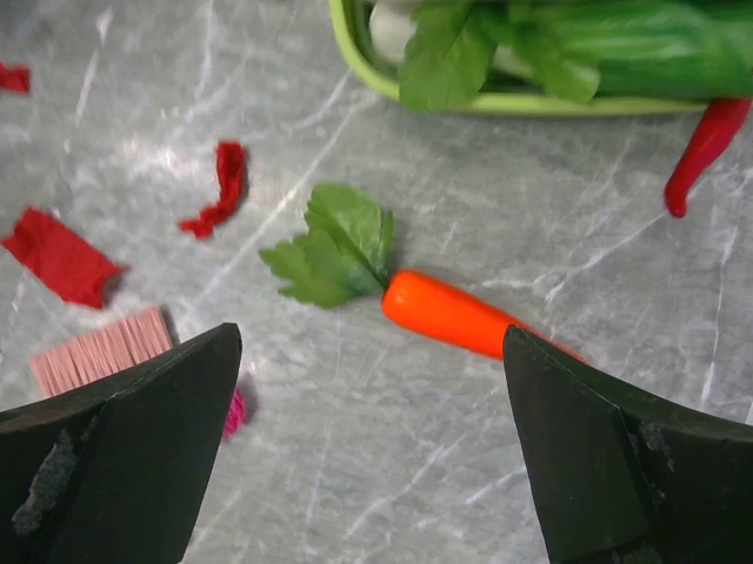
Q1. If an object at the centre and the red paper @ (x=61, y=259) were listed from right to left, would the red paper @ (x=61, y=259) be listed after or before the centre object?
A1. after

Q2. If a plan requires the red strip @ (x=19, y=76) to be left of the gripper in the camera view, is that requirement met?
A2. yes

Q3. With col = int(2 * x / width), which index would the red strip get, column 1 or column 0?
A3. column 0

